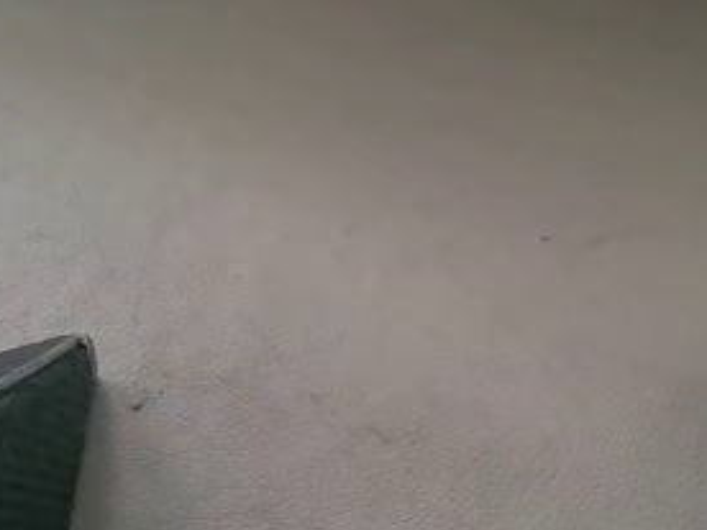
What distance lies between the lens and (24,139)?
0.459 ft

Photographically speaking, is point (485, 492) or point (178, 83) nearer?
point (485, 492)

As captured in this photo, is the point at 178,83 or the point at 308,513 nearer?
the point at 308,513

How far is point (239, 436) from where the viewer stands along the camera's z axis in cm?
10.9

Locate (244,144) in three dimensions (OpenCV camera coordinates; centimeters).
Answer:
(-1.5, -1.7, 14.3)

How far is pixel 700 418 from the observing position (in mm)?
112

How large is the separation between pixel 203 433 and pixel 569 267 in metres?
0.05

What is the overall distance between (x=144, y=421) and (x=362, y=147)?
54mm

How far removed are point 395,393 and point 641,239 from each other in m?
0.04

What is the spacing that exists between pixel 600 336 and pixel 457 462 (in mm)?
25

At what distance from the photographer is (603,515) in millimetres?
104

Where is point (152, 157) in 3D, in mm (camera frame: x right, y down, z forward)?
(-28, -15, 139)

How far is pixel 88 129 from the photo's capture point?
142 mm

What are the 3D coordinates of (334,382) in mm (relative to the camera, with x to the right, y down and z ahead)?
(-2, 13, 114)

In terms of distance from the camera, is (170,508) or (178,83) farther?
(178,83)

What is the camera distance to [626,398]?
0.373 ft

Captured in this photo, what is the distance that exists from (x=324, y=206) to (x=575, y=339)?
0.124ft

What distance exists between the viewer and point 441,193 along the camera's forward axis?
0.453 feet

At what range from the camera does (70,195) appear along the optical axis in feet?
0.43

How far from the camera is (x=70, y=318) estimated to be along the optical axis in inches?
4.67
